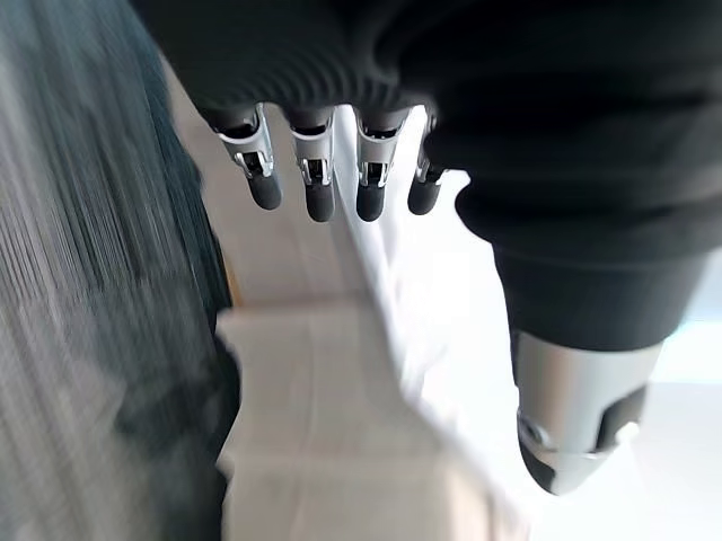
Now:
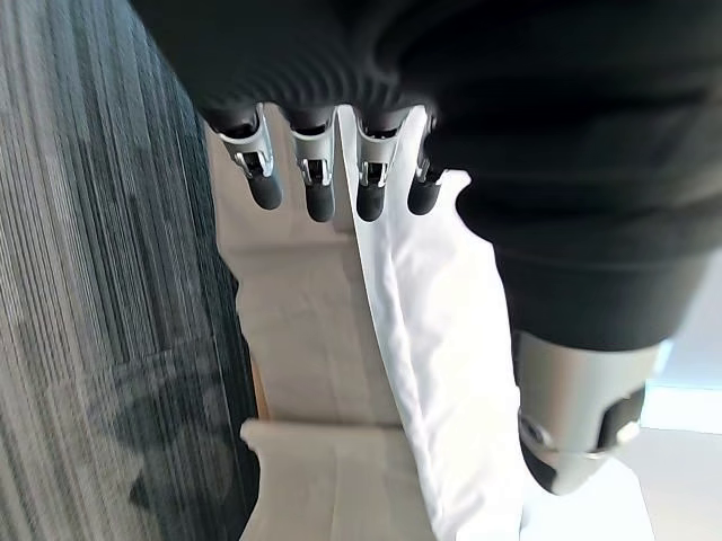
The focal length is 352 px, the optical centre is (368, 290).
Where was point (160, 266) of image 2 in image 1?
[129, 193]
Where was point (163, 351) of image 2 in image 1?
[138, 277]
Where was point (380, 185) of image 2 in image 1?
on the gripper
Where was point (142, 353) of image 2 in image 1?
[116, 277]
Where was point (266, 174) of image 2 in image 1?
on the gripper
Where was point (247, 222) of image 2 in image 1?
hidden
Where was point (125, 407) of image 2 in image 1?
[104, 332]
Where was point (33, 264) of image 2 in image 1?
out of view
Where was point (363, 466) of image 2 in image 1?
[341, 340]
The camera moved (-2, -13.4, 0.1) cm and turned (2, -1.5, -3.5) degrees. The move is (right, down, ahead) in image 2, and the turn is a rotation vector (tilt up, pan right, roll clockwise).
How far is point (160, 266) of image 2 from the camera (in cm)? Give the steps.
Match in image 1: (129, 193)
Lens distortion: small
With the camera's turn undone = (129, 193) rotated by (-2, 1.5, 3.5) degrees = (150, 194)
Disparity in y = 194 - 266 = -72 px
Pixels from centre = 194 - 290 = -96 px
Depth = (focal length * move down - pixels from centre * move ahead) / disparity = (352 * (-13.4) - (-96) * 0.1) / (-72) = (-4716.8 - (-9.6)) / (-72) = -4707.2 / (-72) = 65.4 cm
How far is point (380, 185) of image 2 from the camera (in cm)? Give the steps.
Match in image 1: it moves with the camera, so can't triangulate
Estimated depth ~ 16.6 cm
